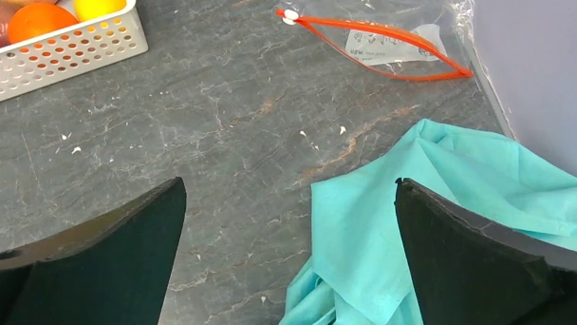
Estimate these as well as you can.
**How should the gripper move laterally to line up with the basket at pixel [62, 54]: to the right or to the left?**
left

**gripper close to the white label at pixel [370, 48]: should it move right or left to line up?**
right

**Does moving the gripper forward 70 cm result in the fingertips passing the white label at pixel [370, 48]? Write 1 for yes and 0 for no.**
1

